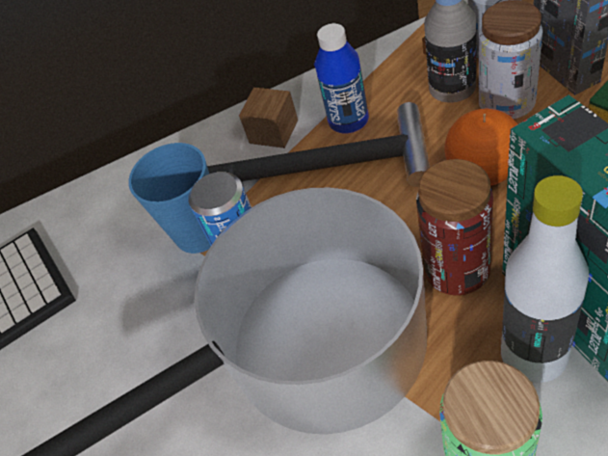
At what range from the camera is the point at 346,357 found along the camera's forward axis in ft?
2.178

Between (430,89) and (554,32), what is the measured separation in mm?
154

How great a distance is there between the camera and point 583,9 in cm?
72.6

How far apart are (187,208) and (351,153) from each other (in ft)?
0.674

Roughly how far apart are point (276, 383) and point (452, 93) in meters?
0.456

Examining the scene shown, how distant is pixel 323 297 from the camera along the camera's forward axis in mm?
710

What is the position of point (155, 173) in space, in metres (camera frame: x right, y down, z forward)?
(-0.162, -0.060, 0.758)

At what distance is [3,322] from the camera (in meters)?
0.758

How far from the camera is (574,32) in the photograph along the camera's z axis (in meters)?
0.758

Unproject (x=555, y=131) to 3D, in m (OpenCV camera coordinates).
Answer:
(0.189, -0.072, 0.520)

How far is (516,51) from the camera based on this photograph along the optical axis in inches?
28.61

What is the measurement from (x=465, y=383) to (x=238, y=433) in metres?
0.231

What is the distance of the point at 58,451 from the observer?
0.516m

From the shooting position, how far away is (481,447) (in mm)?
498

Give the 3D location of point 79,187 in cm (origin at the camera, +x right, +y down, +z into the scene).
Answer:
(-28.7, -5.2, 88.8)

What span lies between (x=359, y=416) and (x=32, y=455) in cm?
26.8

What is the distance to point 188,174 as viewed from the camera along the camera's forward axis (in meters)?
0.773
